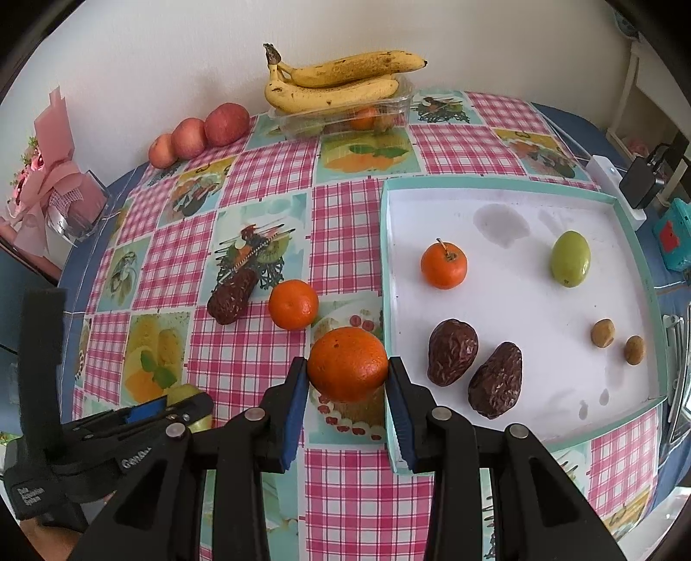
Input: Between the claim that the dark brown fruit seen at <452, 355> is further left than the green fruit seen at <569, 263> and the claim that the green fruit seen at <569, 263> is further left than the dark brown fruit seen at <452, 355>, which is correct, the first claim or the second claim?
Output: the first claim
Input: In a camera frame with z pointing forward, is the z-offset from the orange seen at <346, 363> to the dark brown fruit seen at <452, 355> positive or negative?
Output: positive
Input: If the dark brown fruit seen at <452, 355> is struck on the side facing away from the green fruit seen at <569, 263>, which way does it get knocked from the camera's view, left or right?
Output: right
